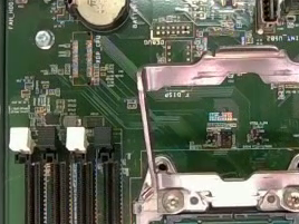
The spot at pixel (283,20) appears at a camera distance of 7 in.
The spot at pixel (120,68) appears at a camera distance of 7 in.
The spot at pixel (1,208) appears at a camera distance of 7 in.
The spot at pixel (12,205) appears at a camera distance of 7 in.
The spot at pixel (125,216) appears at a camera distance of 7 in.
